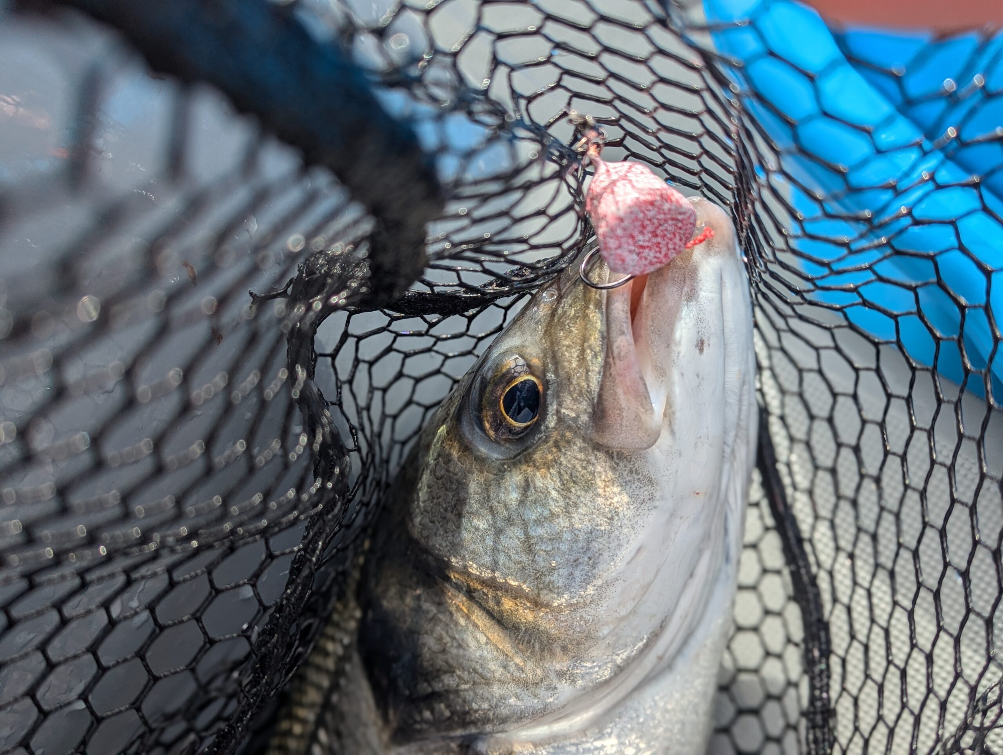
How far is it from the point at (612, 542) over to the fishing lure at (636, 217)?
6.7 cm
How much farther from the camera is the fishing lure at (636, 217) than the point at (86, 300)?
2.7 cm
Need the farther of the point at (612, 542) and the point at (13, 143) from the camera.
the point at (612, 542)
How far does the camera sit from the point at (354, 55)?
17.5 cm
